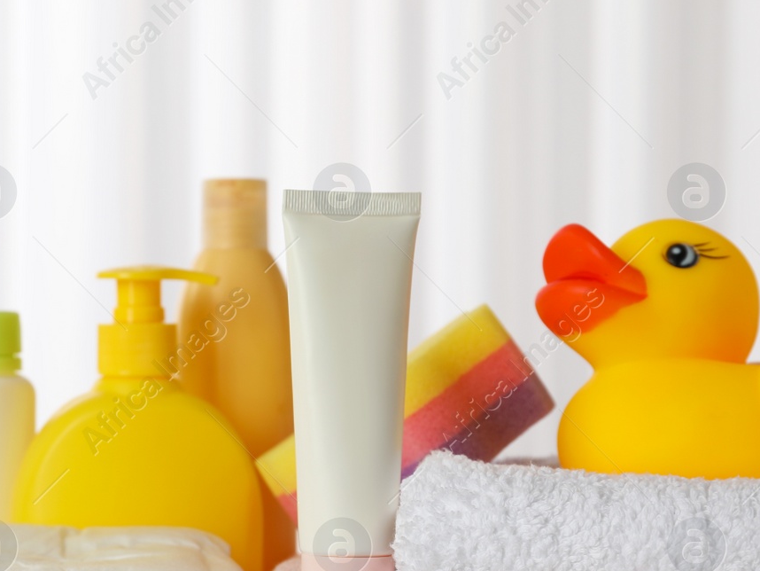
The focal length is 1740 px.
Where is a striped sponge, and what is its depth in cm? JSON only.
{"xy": [448, 401], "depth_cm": 66.4}
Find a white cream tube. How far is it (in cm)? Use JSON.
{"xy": [349, 386], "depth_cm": 58.5}
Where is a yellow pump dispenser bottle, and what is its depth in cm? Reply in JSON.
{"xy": [143, 439], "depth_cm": 68.8}
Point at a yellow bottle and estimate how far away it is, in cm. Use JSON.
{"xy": [241, 336], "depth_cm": 73.2}
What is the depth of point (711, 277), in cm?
62.8
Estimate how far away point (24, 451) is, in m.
0.72
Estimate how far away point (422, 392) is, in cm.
66.5
